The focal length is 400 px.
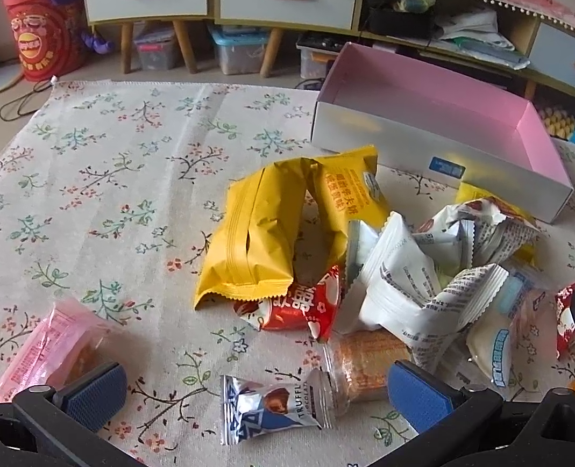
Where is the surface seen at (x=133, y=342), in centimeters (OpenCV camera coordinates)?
(-9.3, 6.5, 22.5)

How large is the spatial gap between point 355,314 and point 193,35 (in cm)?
114.9

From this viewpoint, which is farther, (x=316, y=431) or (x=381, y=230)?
(x=381, y=230)

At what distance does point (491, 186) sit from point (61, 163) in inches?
15.83

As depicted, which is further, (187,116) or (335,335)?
(187,116)

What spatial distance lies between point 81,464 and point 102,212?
0.270 m

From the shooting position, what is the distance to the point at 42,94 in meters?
1.078

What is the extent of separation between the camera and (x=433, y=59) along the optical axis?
1.061 metres

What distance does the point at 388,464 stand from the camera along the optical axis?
6.4 cm

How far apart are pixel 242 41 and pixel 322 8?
0.855ft

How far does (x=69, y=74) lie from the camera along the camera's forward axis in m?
1.155

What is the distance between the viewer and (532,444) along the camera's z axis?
62 millimetres

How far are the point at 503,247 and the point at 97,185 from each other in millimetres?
323

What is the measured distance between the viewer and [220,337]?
0.764 feet

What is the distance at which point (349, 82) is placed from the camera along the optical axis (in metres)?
0.464

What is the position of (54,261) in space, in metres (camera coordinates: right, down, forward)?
(-0.172, 0.018, 0.260)

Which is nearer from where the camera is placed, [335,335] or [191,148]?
[335,335]

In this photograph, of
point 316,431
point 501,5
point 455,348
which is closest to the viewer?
point 316,431

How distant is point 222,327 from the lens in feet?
0.780

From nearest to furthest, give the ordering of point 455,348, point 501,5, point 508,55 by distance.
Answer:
point 455,348 → point 501,5 → point 508,55

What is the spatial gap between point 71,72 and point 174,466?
1.381m

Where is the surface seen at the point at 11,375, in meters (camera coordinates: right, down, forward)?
(-0.150, 0.076, 0.172)

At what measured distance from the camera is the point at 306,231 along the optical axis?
28.7 centimetres
